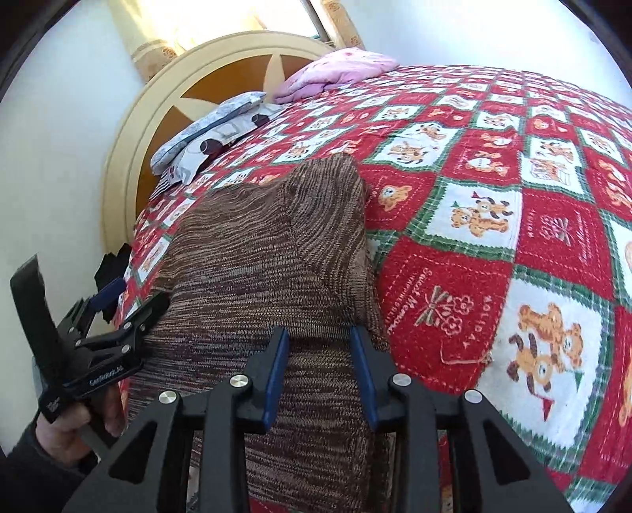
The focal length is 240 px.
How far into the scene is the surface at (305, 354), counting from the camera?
Roughly 11.0 cm
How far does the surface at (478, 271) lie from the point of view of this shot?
Roughly 12.1 cm
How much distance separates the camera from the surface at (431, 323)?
Roughly 11.4 cm
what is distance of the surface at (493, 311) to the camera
Roughly 10.1 cm
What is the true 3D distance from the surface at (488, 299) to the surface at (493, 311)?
Roughly 0.8 cm
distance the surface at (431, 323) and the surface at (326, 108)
Roughly 64.5 cm
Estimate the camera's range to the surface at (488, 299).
Roughly 10.7 cm
